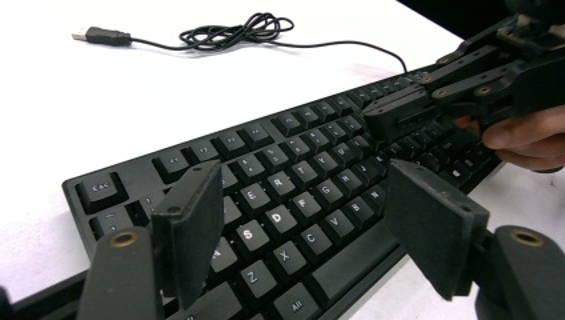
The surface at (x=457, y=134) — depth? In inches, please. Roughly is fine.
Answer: Approx. 10 inches.
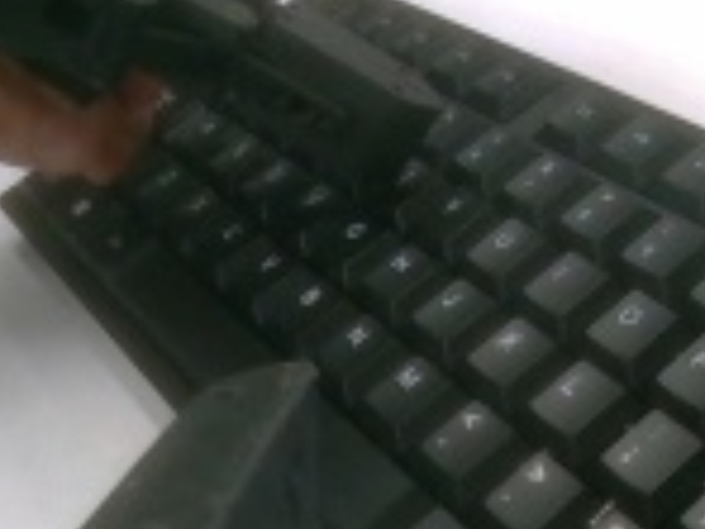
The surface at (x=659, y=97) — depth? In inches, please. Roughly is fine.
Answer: Approx. 11 inches.
